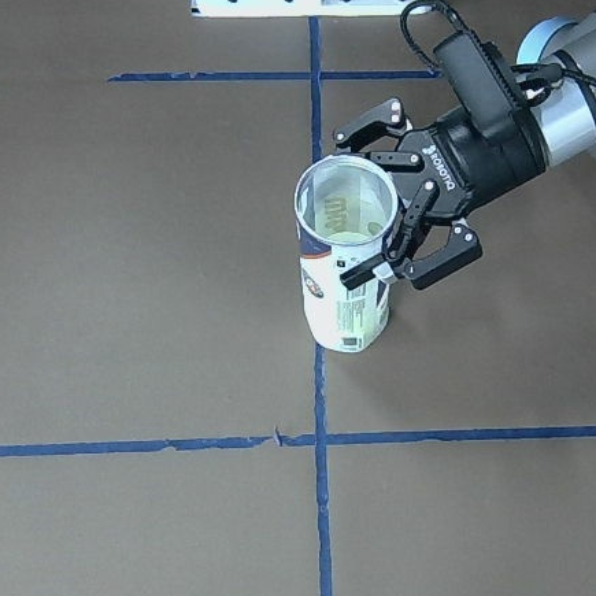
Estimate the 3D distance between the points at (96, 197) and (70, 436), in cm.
24.3
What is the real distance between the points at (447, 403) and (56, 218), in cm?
41.7
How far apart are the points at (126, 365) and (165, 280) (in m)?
0.090
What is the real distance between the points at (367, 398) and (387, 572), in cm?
15.4
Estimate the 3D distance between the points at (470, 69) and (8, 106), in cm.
55.4
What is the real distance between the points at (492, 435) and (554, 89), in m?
0.317
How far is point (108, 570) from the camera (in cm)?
78.1
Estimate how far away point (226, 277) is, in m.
0.892
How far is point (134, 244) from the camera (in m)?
0.906
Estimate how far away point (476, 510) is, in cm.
81.4
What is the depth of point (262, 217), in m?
0.924
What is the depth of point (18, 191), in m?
0.922
